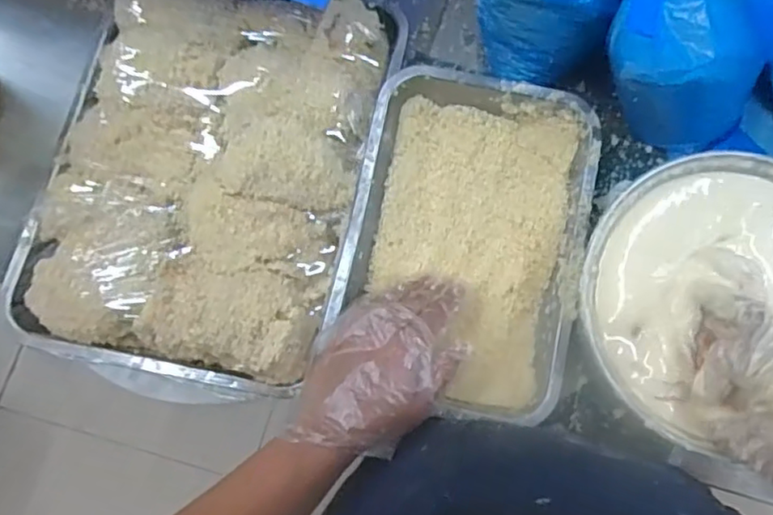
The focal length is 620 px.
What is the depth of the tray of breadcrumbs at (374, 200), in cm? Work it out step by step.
Opposite edges: (508, 81), (444, 416)
Real span ≈ 31.2 cm
Apparent span = √((508 − 444)² + (416 − 81)²) = 341 px
Distance = focal length × real span / apparent span = 620 × 31.2 / 341 = 56.7 cm
